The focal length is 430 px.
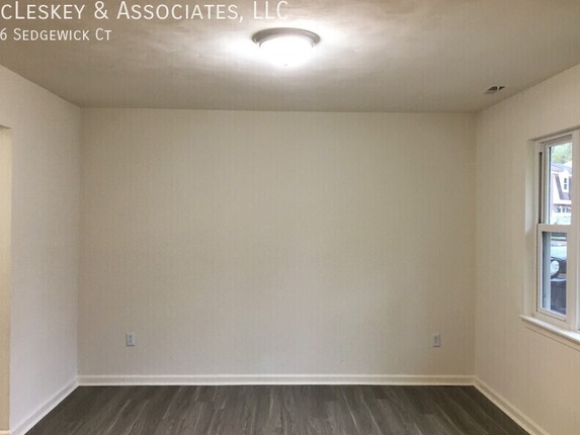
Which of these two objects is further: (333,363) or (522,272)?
(333,363)

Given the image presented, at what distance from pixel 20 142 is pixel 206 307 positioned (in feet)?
6.58

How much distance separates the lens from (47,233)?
11.2 feet

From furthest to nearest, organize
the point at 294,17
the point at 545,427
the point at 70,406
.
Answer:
the point at 70,406
the point at 545,427
the point at 294,17

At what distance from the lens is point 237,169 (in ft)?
13.2

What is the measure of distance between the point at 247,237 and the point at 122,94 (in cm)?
160

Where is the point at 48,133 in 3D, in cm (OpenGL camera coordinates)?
(-190, 66, -339)

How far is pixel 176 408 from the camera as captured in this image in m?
3.47

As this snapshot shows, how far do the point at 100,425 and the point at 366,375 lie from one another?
2272 mm

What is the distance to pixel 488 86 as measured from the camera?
10.4 ft

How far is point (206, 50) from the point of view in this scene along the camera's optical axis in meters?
2.52

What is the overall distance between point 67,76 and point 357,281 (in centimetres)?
289

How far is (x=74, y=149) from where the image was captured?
3.85 metres

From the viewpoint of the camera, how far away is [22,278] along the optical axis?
10.1 feet

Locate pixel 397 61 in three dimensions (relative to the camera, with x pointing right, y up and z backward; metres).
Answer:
(0.66, 0.96, -2.67)

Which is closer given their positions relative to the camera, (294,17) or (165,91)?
(294,17)

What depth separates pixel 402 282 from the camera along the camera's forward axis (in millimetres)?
4056

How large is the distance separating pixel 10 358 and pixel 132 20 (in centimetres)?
236

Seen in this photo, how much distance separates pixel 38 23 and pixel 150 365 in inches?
116

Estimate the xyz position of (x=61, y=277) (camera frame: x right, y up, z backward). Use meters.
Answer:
(-1.93, -0.51, -3.64)

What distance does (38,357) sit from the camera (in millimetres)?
3285

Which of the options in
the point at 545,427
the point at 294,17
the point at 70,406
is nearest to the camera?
the point at 294,17
